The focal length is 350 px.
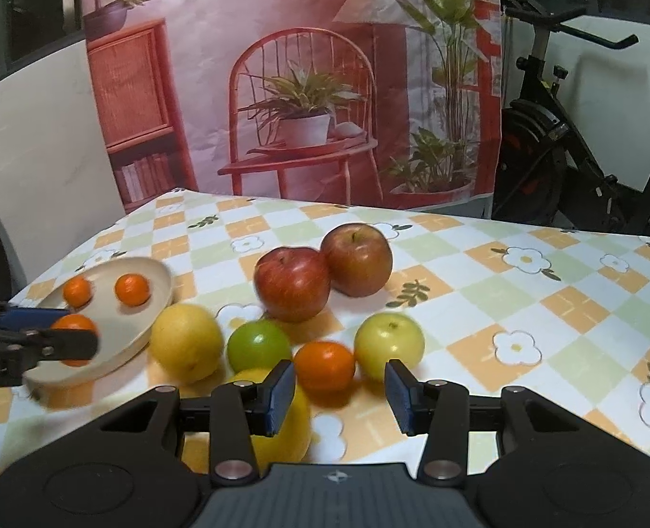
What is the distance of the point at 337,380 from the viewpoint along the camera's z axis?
0.701 feet

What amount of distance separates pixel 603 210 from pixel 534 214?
0.341m

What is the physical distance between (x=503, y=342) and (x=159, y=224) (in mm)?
506

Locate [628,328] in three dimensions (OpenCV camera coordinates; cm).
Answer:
(27.0, 5.4, 22.6)

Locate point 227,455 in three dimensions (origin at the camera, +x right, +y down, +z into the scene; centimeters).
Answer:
(-1.9, 3.7, 6.0)

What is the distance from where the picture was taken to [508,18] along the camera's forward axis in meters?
0.939

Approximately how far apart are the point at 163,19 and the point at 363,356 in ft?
2.860

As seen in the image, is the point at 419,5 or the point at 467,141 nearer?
the point at 419,5

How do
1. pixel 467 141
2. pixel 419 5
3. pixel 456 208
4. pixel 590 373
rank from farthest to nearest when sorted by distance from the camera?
1. pixel 456 208
2. pixel 467 141
3. pixel 419 5
4. pixel 590 373

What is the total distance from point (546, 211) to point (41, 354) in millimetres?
1396

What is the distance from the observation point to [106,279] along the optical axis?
14.40 inches

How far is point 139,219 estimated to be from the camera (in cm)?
56.0

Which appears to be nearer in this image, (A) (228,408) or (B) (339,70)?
(A) (228,408)

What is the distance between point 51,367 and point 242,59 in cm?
79.0

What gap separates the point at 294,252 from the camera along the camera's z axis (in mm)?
283

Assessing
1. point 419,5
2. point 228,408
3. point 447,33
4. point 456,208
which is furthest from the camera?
point 456,208

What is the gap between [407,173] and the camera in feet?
3.549

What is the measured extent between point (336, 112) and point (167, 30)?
1.657 feet

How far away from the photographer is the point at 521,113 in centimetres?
106.2

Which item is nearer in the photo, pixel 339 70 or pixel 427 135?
pixel 339 70

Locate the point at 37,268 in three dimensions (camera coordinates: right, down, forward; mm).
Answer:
(-1113, 3, 1044)

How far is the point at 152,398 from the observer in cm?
8.1

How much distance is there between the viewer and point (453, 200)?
1187mm
